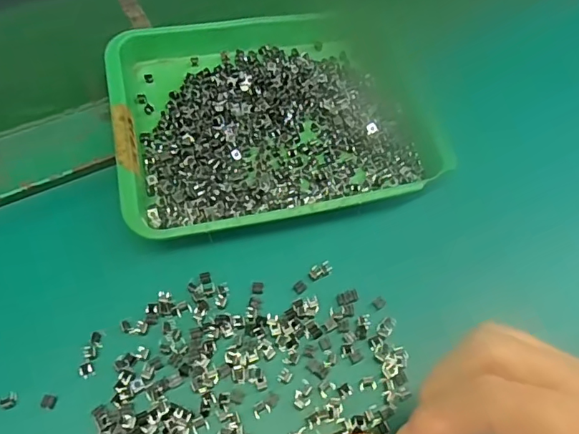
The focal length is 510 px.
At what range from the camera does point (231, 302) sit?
0.301m

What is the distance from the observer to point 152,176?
33.5 cm

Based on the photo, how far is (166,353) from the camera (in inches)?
11.18

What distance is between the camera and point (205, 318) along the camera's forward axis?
0.962 ft

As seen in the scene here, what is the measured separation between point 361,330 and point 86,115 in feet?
0.805

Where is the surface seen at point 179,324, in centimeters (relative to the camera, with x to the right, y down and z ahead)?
(-6.3, 6.2, 29.2)

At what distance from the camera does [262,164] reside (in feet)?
1.131

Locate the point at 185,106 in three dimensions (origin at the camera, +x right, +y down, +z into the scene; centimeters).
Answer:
(-7.3, -7.7, 35.6)

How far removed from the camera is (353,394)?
277 millimetres

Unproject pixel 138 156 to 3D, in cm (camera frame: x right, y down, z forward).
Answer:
(-9.9, -3.9, 33.3)

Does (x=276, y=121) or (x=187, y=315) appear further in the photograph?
(x=276, y=121)

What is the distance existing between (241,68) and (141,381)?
228 mm

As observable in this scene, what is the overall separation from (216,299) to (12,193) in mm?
153

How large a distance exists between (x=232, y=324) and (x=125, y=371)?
6.2 centimetres

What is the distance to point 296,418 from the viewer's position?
0.268m

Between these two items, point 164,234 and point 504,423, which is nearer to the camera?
point 504,423

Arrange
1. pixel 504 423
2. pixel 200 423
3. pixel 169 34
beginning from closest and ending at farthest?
pixel 504 423, pixel 200 423, pixel 169 34

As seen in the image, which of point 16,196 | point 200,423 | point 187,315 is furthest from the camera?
point 16,196

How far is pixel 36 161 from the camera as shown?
343 millimetres

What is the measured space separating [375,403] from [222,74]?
24.7 centimetres

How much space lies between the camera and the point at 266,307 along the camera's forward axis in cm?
30.0

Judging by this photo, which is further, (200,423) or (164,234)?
(164,234)

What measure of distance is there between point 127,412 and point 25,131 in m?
0.219
